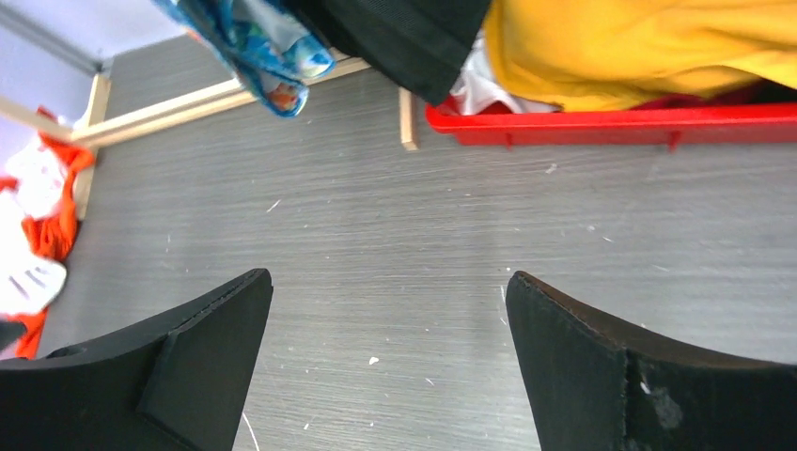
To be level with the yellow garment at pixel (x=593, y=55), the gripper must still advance 24.4 centimeters.
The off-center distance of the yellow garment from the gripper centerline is 17.0 centimeters to the right.
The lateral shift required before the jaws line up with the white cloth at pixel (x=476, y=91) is 9.0 centimeters to the right.
